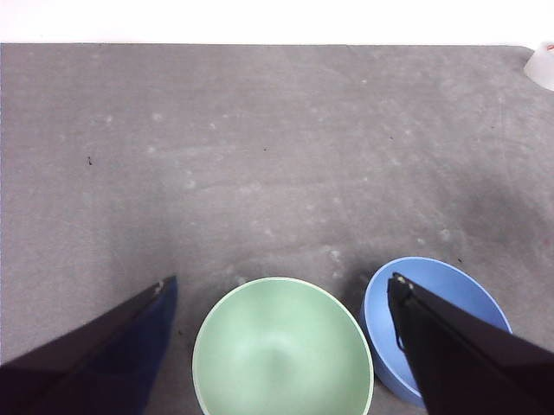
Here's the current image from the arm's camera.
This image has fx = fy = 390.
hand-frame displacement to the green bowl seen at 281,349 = 0 cm left, 20 cm down and 20 cm forward
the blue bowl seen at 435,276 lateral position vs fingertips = 16 cm right
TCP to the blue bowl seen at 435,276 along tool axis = 26 cm
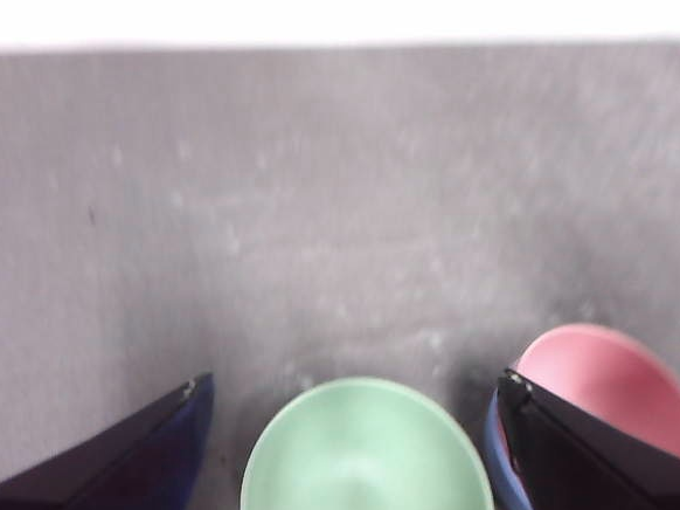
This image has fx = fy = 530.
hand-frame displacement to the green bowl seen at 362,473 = 0 cm right, 19 cm down and 20 cm forward
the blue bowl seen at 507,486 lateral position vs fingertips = 10 cm right
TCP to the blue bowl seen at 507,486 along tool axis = 17 cm
